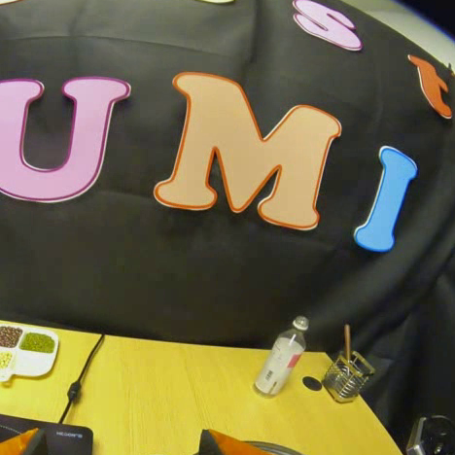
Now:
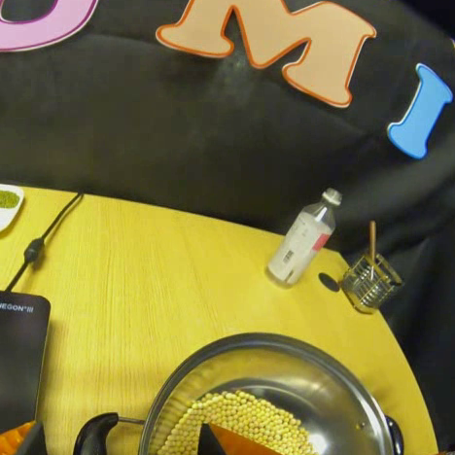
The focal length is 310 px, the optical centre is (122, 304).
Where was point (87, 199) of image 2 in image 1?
[109, 341]
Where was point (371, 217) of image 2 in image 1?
[345, 320]
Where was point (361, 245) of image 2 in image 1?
[339, 345]
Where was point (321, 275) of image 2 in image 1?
[305, 378]
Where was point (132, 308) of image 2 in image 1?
[149, 430]
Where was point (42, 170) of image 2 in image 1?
[69, 313]
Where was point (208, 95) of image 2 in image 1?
[199, 241]
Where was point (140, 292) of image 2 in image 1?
[154, 417]
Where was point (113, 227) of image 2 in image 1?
[130, 364]
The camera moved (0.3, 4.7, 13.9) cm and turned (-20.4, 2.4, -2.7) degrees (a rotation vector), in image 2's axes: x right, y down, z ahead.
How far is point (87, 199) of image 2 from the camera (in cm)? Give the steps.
In image 1: (109, 341)
Lens distortion: too large to triangulate
Estimated depth ≈ 48.5 cm
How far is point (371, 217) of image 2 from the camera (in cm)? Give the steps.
In image 1: (345, 320)
Lens distortion: too large to triangulate
Estimated depth ≈ 48.5 cm
